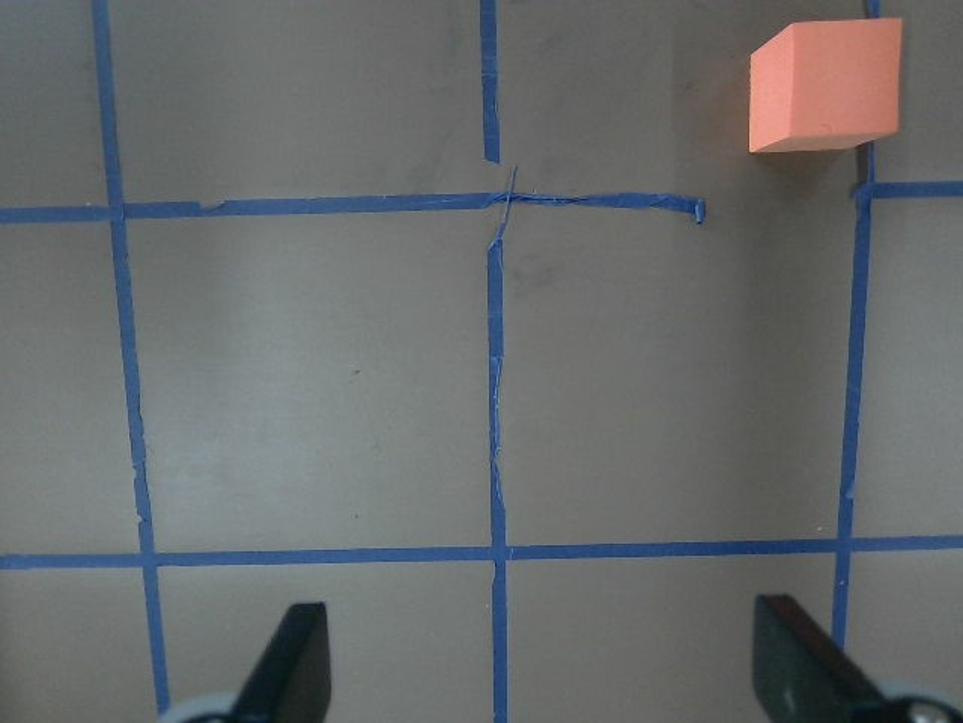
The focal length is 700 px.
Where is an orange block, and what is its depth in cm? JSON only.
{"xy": [823, 82], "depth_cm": 38.3}
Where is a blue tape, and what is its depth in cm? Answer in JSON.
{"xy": [492, 61], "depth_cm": 43.8}
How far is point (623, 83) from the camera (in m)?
0.440
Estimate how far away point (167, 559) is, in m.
0.489
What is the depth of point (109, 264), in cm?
45.9
